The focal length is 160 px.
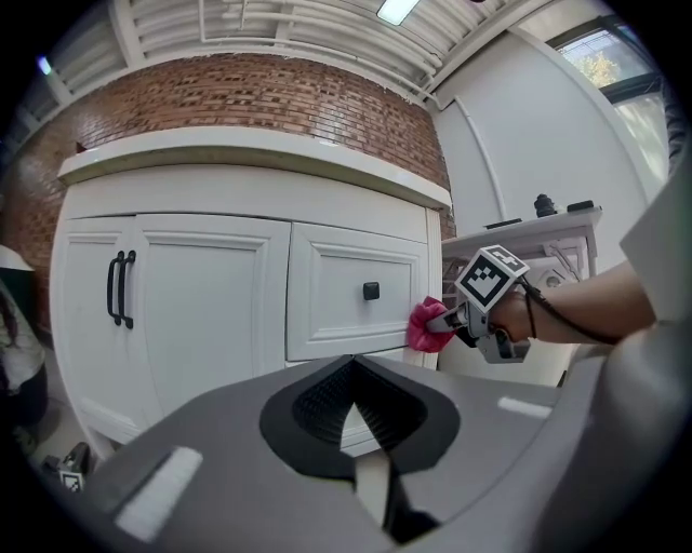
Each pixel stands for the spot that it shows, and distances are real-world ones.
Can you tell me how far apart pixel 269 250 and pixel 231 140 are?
0.189m

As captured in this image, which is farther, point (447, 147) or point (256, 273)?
point (447, 147)

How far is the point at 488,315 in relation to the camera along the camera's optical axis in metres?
0.176

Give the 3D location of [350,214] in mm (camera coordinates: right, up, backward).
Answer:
(7, 112, -286)

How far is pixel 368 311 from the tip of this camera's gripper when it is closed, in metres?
0.186

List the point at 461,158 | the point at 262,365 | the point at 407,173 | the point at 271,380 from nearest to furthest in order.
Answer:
the point at 271,380, the point at 262,365, the point at 407,173, the point at 461,158

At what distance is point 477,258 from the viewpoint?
0.621ft

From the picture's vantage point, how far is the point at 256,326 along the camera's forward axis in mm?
223

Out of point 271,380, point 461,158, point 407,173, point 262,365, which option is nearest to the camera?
point 271,380

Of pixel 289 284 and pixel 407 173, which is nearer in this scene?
pixel 289 284

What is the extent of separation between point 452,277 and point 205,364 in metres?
1.138

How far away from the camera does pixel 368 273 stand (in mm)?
295

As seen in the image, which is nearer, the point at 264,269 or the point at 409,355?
the point at 264,269

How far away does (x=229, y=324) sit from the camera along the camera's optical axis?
0.683ft

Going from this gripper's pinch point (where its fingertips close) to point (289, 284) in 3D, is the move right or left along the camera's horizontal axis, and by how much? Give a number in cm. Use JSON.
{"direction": "left", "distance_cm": 9.7}

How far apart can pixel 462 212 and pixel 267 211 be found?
136.9 centimetres

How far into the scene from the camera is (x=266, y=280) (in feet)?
0.760

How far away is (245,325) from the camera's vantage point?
21.7 cm

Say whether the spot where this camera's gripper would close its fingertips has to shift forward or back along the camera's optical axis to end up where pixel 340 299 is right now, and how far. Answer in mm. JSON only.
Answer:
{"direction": "forward", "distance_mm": 164}

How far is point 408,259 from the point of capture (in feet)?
1.072

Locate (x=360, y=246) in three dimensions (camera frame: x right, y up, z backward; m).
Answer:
(0.024, 0.052, -0.289)

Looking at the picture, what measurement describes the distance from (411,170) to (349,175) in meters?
1.003

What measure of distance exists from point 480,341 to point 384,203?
30.4 cm

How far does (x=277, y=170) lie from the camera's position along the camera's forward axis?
9.54 inches

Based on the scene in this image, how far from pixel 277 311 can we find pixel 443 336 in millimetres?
303

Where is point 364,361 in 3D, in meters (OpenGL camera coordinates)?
(0.011, -0.054, -0.095)

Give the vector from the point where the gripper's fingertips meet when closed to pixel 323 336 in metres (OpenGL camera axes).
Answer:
(-0.046, -0.048, -0.150)
